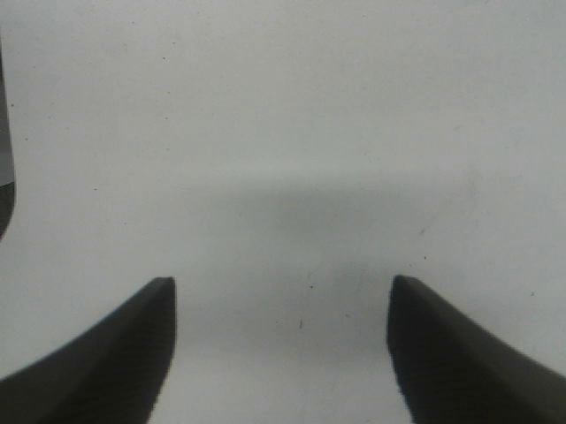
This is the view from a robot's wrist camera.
> The spot at pixel 396,84 is how far from the spot at pixel 311,95 (mm)? Leave out the unit.
42
> Tell me the distance from the camera to the spot at pixel 64,376. (Unit: mm) Leave out the unit.
71
> Check whether the distance from the camera to the spot at pixel 311,95 is below 420 millimeters.
yep
> Assess if the spot at pixel 149,41 is at a larger distance from the camera than the spot at pixel 190,389.
nope
> what is distance of the spot at pixel 396,84 to the camera
(Unit: mm) Leave out the unit.
217
> Please tell me the depth of the spot at pixel 232,277 as seen from the camera. (Unit: mm) Leave out the unit.
233
> How far away does the spot at pixel 50,340 sit from the point where this was shot (mm)? Leave out the unit.
233
